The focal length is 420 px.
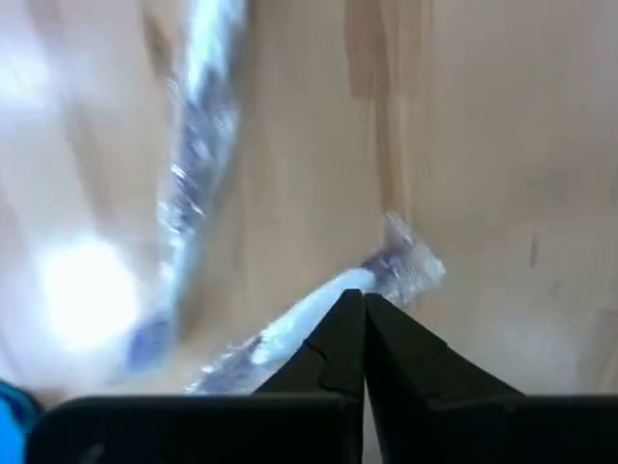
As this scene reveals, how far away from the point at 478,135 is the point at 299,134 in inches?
2.02

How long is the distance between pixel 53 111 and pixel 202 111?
6.8 centimetres

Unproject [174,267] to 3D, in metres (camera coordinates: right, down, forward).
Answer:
(-0.049, 0.013, 0.156)

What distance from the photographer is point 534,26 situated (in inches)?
3.85

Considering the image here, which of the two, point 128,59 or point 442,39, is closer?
point 442,39

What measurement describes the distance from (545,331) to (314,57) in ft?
0.354

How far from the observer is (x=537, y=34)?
0.098m

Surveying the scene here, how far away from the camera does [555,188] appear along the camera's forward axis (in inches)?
4.32

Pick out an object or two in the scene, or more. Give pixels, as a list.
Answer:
- clear-wrapped toothbrush [295, 333]

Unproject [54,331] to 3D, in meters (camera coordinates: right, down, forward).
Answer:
(-0.124, 0.049, 0.206)

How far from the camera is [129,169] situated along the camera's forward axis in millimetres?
153

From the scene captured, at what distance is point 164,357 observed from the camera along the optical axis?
0.181m

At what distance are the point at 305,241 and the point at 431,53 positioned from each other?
0.068 m

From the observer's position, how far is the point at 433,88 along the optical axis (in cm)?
11.0

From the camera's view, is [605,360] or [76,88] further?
[76,88]

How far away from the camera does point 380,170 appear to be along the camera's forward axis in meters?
0.124

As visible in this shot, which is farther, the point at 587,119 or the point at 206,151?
the point at 206,151

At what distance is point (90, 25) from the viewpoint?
136mm
